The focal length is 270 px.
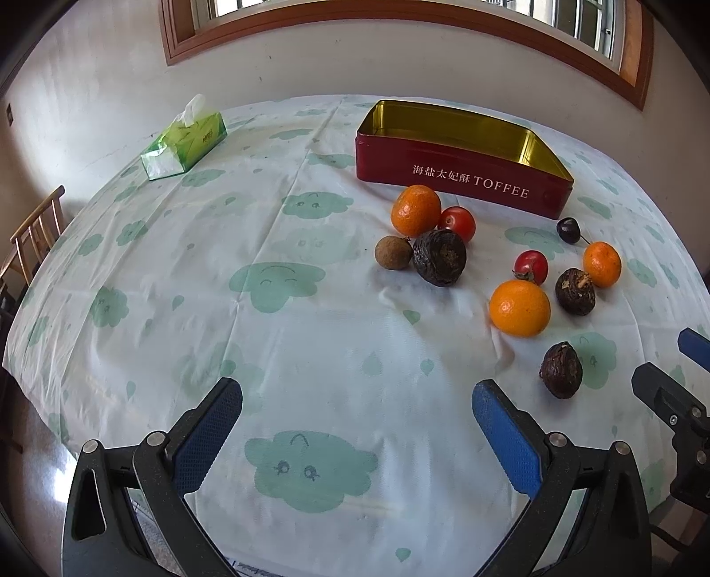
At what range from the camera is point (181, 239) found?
0.224 meters

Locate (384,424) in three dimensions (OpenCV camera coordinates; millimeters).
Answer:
(14, 65, 132)

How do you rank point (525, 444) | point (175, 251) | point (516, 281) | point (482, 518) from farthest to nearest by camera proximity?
point (175, 251) → point (516, 281) → point (482, 518) → point (525, 444)

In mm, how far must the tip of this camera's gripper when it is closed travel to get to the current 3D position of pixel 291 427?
48

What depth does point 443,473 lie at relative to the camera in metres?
0.113

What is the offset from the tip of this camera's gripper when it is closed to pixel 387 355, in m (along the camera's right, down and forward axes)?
(0.018, -0.003, 0.024)

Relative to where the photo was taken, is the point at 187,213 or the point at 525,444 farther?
the point at 187,213

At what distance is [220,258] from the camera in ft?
0.672

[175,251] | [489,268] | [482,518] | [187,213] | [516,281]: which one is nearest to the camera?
[482,518]

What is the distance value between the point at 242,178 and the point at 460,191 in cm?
24.7

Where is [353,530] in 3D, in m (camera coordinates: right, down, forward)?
(-0.002, 0.113, 0.099)

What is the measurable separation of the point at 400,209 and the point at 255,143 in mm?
305

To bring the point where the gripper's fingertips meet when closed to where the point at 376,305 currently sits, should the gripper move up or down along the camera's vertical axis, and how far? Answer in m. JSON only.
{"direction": "up", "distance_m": 0.031}

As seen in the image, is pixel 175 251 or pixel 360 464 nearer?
pixel 360 464

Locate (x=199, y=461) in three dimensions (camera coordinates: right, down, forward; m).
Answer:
(-0.051, 0.052, 0.065)

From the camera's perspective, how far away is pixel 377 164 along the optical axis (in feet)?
0.808

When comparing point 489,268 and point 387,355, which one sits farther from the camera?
point 489,268

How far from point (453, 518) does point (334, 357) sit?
0.373 ft

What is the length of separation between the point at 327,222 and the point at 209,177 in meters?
0.208

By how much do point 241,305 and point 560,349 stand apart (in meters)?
0.208

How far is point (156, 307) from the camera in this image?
0.583ft

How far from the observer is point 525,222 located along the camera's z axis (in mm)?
229

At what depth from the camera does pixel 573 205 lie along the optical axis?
25.7 centimetres

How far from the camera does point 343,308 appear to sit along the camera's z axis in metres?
0.174

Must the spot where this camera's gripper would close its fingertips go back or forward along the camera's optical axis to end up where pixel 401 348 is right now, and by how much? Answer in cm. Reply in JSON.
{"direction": "forward", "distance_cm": 2.5}

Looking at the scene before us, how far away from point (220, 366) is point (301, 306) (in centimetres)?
6.6

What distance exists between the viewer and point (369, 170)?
0.253 m
